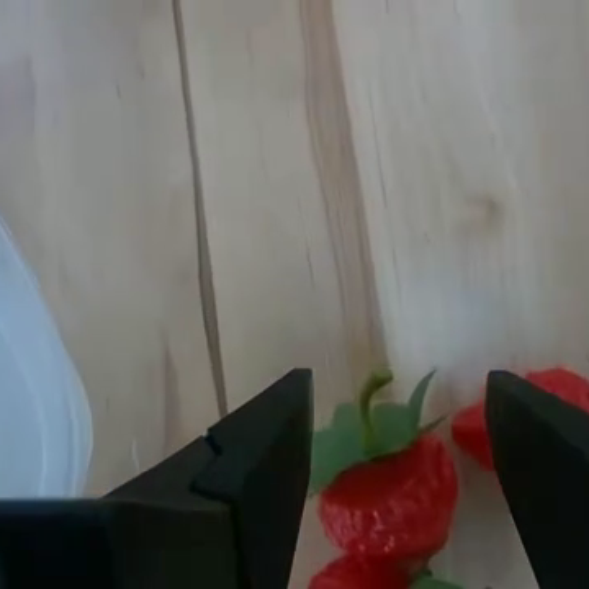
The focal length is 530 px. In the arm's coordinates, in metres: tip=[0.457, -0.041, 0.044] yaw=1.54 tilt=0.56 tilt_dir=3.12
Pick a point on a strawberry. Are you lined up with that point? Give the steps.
Strawberry: at (383, 465)
Spot straight below the gripper: (393, 396)
Error right in the picture ≈ -0.004 m
Error up in the picture ≈ -0.016 m
Picture right, in the arm's axes = (cos(yaw), sin(yaw)) = (cos(1.54), sin(1.54)) = (0.031, 1.000)
Picture up, in the arm's axes = (-sin(yaw), cos(yaw)) = (-1.000, 0.031)
Move = error right · picture right + error up · picture up = -0.004 · (0.031, 1.000) + (-0.016) · (-1.000, 0.031) = (0.016, -0.004) m
Target = tip + move = (0.457, -0.041) + (0.016, -0.004) = (0.473, -0.045) m
Distance to move = √(0.016² + (-0.004)²) = 0.016 m
Lined up (within 0.02 m)? 0.016 < 0.02, so yes
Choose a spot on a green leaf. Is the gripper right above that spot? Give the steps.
Green leaf: at (416, 403)
Spot straight below the gripper: (393, 396)
Error right in the picture ≈ 0.006 m
Error up in the picture ≈ -0.002 m
Picture right, in the arm's axes = (cos(yaw), sin(yaw)) = (cos(1.54), sin(1.54)) = (0.031, 1.000)
Picture up, in the arm's axes = (-sin(yaw), cos(yaw)) = (-1.000, 0.031)
Move = error right · picture right + error up · picture up = 0.006 · (0.031, 1.000) + (-0.002) · (-1.000, 0.031) = (0.002, 0.006) m
Target = tip + move = (0.457, -0.041) + (0.002, 0.006) = (0.459, -0.035) m
Distance to move = √(0.002² + 0.006²) = 0.006 m
Lined up (within 0.02 m)? 0.006 < 0.02, so yes
